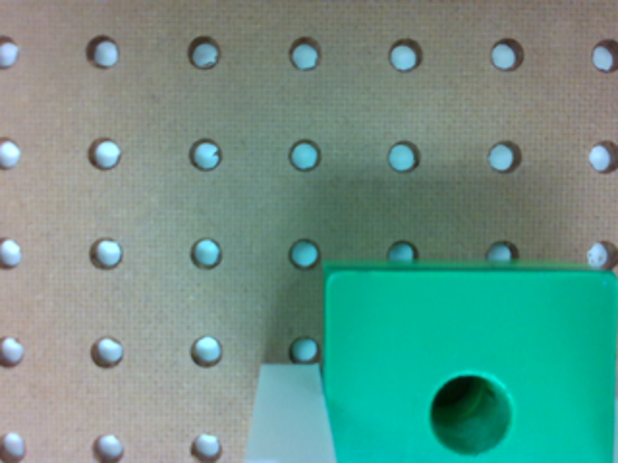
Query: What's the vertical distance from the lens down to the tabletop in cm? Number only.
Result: 15.1
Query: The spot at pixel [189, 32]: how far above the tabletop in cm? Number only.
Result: 0.0
